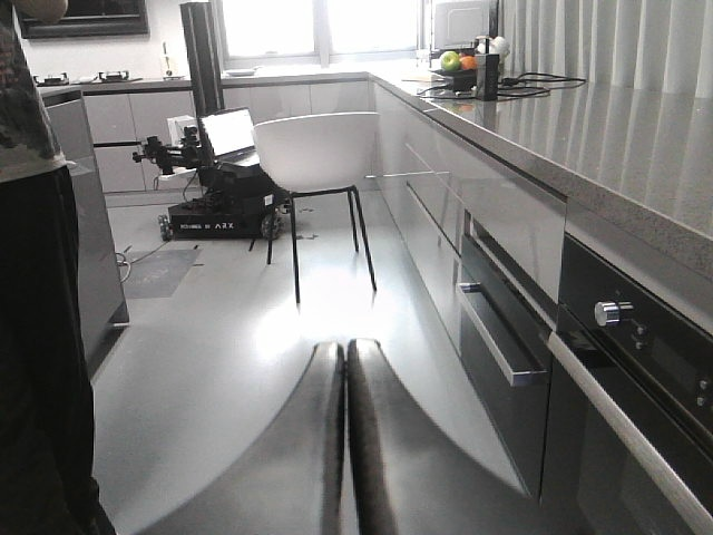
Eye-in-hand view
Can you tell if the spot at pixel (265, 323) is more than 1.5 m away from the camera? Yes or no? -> yes
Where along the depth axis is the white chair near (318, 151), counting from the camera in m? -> 2.29 m
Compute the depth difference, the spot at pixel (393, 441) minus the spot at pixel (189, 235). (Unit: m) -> -3.20 m
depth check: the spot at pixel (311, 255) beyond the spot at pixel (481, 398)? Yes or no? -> yes
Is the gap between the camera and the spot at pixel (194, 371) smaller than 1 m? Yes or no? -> no
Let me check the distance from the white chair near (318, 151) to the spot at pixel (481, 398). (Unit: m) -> 1.21 m
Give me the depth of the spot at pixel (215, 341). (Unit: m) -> 2.12 m
